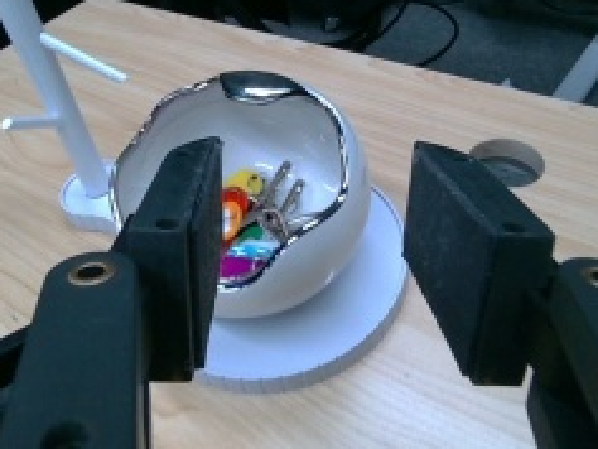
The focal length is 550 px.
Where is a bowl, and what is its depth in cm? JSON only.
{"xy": [293, 160], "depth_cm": 34.6}
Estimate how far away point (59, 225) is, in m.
0.397
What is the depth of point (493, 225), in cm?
7.6
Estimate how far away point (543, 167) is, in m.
0.372
